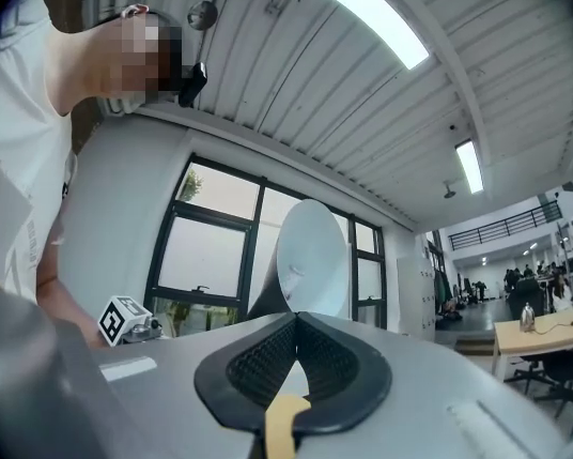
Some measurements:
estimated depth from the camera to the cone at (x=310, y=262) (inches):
7.2
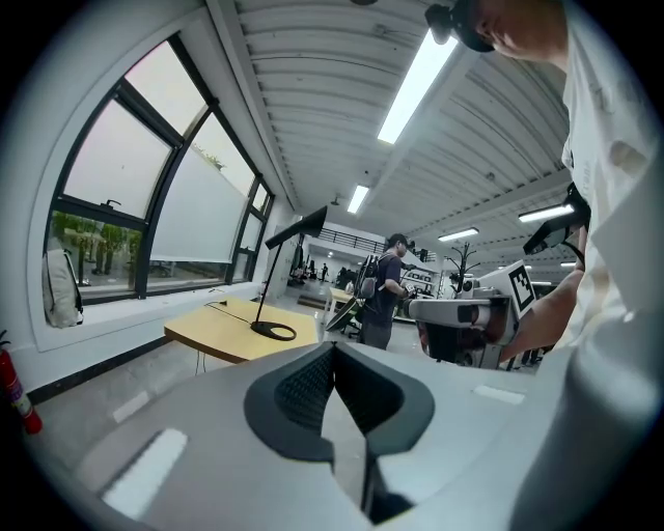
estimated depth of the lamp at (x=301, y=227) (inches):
26.1
